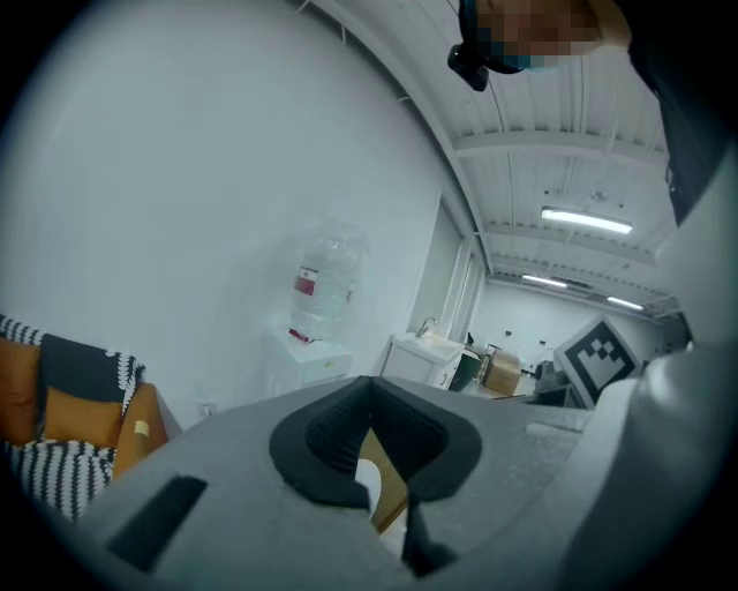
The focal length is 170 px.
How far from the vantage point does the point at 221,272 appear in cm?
57.1

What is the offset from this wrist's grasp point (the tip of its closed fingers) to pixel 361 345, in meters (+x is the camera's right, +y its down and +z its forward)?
(-0.071, 0.345, 1.165)

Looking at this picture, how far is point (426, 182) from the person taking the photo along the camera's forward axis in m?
1.514

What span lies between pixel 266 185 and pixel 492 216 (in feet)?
11.863

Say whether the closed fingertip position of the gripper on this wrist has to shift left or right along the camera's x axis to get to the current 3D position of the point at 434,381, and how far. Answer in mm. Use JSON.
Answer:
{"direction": "right", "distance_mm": 514}

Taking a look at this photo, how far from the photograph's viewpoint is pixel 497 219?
2780 mm

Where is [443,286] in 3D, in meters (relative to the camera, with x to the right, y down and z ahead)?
(1.261, -0.101, 2.858)

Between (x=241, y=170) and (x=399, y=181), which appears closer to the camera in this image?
(x=241, y=170)

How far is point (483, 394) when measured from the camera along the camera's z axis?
2.529 meters

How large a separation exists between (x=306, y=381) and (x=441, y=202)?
2.643m

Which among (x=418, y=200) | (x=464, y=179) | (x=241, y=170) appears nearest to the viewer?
(x=241, y=170)

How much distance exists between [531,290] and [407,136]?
6.170m

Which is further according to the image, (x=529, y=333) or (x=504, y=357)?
(x=529, y=333)

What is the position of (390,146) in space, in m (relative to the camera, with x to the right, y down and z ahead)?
(0.151, -1.084, 1.059)

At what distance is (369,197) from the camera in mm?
1035

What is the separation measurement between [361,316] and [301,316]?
58.0 centimetres

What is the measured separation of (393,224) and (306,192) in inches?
27.99

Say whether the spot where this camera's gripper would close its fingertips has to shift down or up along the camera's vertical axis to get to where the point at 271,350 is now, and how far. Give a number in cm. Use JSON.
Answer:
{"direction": "down", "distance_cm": 21.1}

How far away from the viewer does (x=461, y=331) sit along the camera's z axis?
162.22 inches

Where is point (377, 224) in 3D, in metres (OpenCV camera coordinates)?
(0.053, -0.464, 1.136)

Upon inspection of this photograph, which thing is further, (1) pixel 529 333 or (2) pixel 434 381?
(1) pixel 529 333

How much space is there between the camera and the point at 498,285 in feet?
17.450

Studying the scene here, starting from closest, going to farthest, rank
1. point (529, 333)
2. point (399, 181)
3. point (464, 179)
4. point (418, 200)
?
point (399, 181) → point (418, 200) → point (464, 179) → point (529, 333)

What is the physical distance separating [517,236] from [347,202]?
3.479 meters

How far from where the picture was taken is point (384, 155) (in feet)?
3.416

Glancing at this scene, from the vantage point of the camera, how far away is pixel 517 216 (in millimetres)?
2391

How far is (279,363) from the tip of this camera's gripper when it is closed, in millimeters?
717
